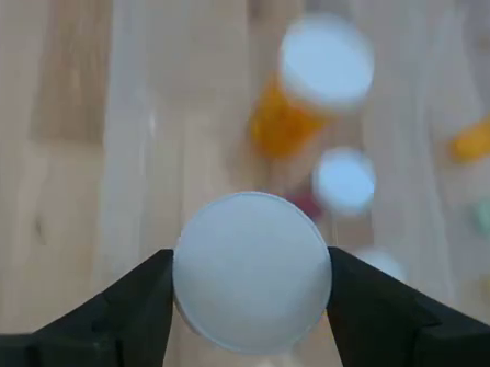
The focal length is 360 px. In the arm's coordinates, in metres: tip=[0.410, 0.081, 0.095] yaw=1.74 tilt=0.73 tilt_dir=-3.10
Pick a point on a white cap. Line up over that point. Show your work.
White cap: at (253, 270)
Where the gripper would land: (234, 259)
Offset right in the picture ≈ 0.003 m
Offset up in the picture ≈ -0.005 m
Picture right, in the arm's axes = (cos(yaw), sin(yaw)) = (cos(1.74), sin(1.74)) = (-0.168, 0.986)
Picture up, in the arm's axes = (-sin(yaw), cos(yaw)) = (-0.986, -0.168)
Move = offset right · picture right + offset up · picture up = 0.003 · (-0.168, 0.986) + (-0.005) · (-0.986, -0.168) = (0.004, 0.004) m
New position = tip + move = (0.410, 0.081) + (0.004, 0.004) = (0.414, 0.085) m
Length of the move = √(0.004² + 0.004²) = 0.006 m
Lined up before moving (within 0.02 m)? 0.006 < 0.02, so yes
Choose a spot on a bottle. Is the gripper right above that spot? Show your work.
Bottle: at (316, 91)
Where the gripper would land: (234, 259)
Offset right in the picture ≈ 0.045 m
Offset up in the picture ≈ 0.083 m
Picture right, in the arm's axes = (cos(yaw), sin(yaw)) = (cos(1.74), sin(1.74)) = (-0.168, 0.986)
Picture up, in the arm's axes = (-sin(yaw), cos(yaw)) = (-0.986, -0.168)
Move = offset right · picture right + offset up · picture up = 0.045 · (-0.168, 0.986) + 0.083 · (-0.986, -0.168) = (-0.089, 0.030) m
New position = tip + move = (0.410, 0.081) + (-0.089, 0.030) = (0.321, 0.111) m
Length of the move = √((-0.089)² + 0.030²) = 0.094 m
Lined up (within 0.02 m)? 0.094 ≥ 0.02, so no
